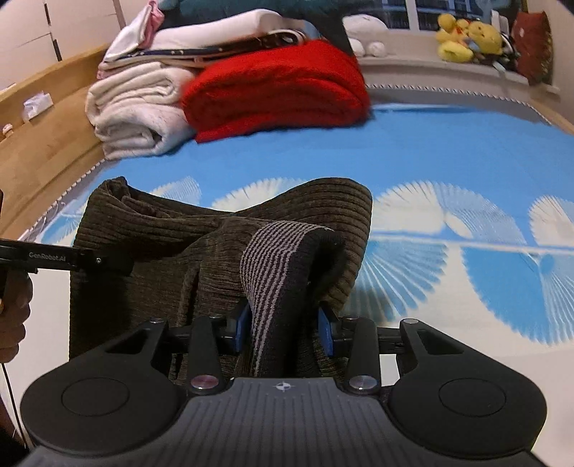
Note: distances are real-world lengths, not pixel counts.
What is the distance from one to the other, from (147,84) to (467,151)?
103.8 centimetres

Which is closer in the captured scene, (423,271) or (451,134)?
(423,271)

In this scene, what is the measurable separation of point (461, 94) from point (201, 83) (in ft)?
3.21

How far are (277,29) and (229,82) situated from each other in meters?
0.24

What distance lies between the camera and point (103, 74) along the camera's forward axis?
0.79m

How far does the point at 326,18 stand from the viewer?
0.61 metres

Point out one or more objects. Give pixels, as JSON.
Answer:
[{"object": "striped waistband", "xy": [272, 259]}]

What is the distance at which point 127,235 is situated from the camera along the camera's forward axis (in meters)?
0.20

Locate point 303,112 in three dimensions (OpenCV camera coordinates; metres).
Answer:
(0.052, -0.366, 0.699)

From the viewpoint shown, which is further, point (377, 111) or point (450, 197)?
point (377, 111)

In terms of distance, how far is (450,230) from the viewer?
34.5 centimetres

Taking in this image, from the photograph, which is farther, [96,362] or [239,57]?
[239,57]

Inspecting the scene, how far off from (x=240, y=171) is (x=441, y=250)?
468 mm

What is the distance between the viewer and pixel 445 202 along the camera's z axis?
1.284ft

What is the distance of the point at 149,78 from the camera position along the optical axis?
2.456ft

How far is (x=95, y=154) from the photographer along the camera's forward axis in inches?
39.25

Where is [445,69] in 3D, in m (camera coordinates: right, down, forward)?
(0.671, -0.724, 0.800)

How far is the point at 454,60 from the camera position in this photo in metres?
0.75
